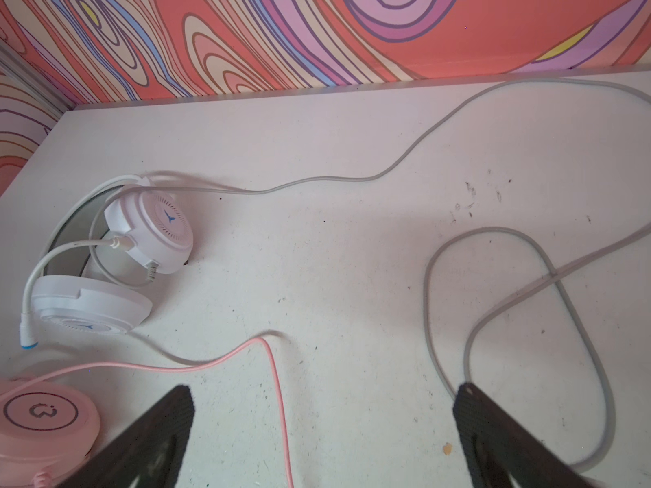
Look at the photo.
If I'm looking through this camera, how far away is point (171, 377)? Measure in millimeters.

about 284 millimeters

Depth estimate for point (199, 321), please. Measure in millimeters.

about 304 millimeters

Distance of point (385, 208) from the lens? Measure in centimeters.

about 30.6 centimeters

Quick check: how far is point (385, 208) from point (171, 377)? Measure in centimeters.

about 28.2 centimeters

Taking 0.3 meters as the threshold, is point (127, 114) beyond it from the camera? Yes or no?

yes

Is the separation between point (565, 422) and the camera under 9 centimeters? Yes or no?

no

